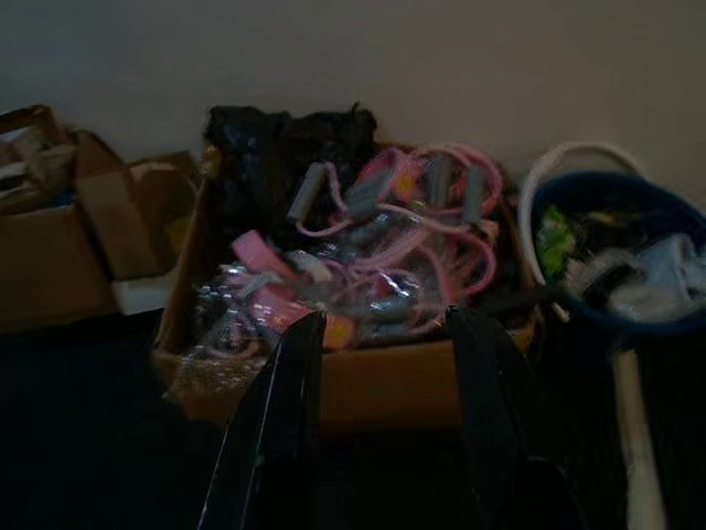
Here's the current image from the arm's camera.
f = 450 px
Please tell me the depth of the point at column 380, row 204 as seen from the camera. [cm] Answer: Depth: 64.1 cm.
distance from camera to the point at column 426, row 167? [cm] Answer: 70.2 cm.
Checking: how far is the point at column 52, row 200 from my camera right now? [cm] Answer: Its depth is about 87.3 cm.
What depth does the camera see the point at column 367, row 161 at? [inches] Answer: The point at column 367, row 161 sits about 30.7 in away.
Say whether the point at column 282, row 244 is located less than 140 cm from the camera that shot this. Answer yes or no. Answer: yes
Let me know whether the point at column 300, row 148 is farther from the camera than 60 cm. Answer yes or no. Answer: yes
